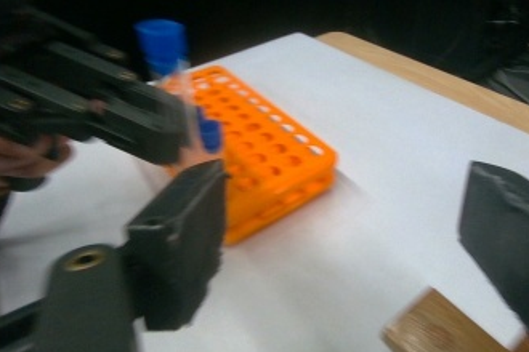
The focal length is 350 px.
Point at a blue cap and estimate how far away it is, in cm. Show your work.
Location: (161, 37)
Edge pixels: (157, 20), (172, 70)
Span in the image = √((172 - 157)² + (70 - 20)²) = 52 px
Physical span ≈ 2.1 cm
Depth = focal length · physical span / span in the image = 350 · 2.1 / 52 = 14.1 cm
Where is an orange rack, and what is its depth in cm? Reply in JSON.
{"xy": [279, 160], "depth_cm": 30.4}
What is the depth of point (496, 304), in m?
0.247
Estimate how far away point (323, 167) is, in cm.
29.8
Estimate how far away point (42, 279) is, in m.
0.278
